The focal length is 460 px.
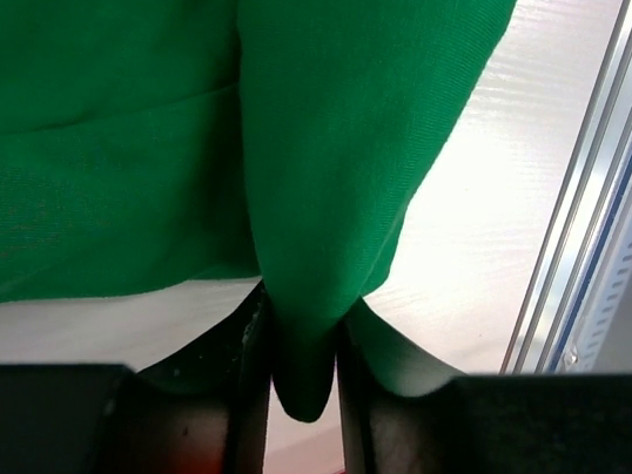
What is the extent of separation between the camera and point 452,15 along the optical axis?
92 mm

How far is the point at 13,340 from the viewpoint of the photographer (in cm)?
13.7

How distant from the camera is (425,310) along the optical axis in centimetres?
24.3

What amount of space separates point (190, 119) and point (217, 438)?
0.092 meters

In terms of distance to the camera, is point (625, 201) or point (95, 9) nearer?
point (95, 9)

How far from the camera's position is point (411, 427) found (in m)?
0.047

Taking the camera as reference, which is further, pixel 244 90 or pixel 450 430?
pixel 244 90

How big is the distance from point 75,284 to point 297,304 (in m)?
0.067

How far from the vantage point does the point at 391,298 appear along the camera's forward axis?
225 mm

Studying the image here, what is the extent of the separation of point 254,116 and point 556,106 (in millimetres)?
190

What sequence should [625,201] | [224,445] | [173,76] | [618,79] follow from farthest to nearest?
[625,201], [618,79], [173,76], [224,445]

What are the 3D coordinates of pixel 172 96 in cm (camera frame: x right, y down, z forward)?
(-3.9, -3.8, 12.4)

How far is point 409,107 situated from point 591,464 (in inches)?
3.18

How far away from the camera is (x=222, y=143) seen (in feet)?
0.443

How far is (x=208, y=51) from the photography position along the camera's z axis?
0.409 ft

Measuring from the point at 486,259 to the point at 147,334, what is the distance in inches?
7.16

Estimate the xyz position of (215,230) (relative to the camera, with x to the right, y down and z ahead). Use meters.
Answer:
(-0.032, -0.002, 0.145)

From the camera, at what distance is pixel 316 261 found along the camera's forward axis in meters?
0.110

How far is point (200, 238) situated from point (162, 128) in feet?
0.120

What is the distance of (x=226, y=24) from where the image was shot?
0.406 feet

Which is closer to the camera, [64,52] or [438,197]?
[64,52]

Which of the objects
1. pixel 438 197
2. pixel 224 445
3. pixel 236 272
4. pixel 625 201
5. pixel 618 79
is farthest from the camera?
pixel 625 201

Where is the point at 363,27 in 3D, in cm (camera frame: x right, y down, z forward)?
(1.0, -4.3, 9.3)
